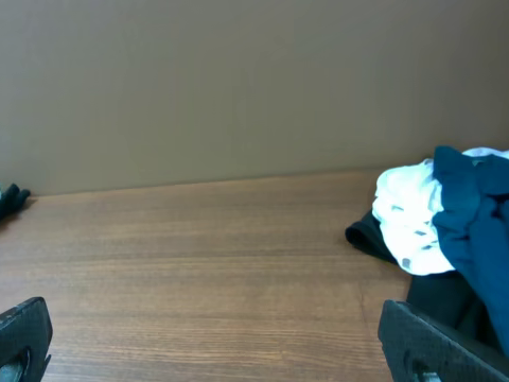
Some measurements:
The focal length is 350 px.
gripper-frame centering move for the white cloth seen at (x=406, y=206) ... right: 23 cm; down: 13 cm
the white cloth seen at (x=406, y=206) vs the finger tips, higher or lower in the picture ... higher
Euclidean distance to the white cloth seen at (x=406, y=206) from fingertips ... 41 cm
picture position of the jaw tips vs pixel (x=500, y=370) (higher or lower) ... higher
